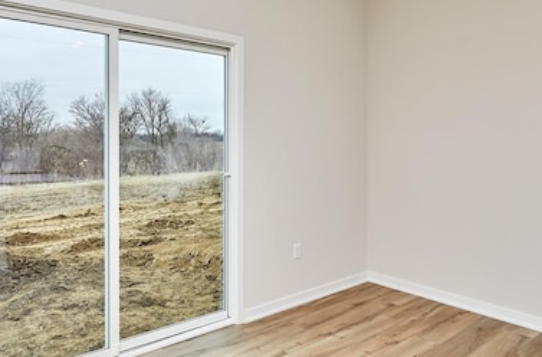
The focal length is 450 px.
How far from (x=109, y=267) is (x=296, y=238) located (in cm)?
152

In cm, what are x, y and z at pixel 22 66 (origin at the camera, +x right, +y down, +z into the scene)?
(-133, -60, 233)

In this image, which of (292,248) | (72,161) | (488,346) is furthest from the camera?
(292,248)

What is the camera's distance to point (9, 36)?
2272mm

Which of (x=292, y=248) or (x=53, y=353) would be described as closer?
(x=53, y=353)

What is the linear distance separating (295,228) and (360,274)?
100 centimetres

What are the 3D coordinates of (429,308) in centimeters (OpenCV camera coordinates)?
(123, 101, 364)

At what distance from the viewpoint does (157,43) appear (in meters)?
2.84

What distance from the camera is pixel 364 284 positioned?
167 inches

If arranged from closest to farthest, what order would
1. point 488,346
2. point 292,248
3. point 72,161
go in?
point 72,161 < point 488,346 < point 292,248

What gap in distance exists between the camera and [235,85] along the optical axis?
3.18 meters

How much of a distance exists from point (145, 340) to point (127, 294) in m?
0.33

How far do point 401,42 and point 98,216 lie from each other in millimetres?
2882

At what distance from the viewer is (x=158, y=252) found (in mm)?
2982

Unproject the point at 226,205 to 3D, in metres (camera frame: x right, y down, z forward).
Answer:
(-0.33, 0.19, 3.29)

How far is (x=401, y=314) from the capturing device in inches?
139

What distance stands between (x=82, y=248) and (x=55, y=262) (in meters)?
0.16

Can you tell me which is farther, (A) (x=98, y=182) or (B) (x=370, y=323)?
(B) (x=370, y=323)

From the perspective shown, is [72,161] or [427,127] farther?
[427,127]

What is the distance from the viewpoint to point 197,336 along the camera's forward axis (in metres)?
3.11

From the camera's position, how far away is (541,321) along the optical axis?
127 inches

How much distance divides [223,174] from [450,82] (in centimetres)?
197

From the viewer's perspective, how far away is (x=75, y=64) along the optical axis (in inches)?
98.6
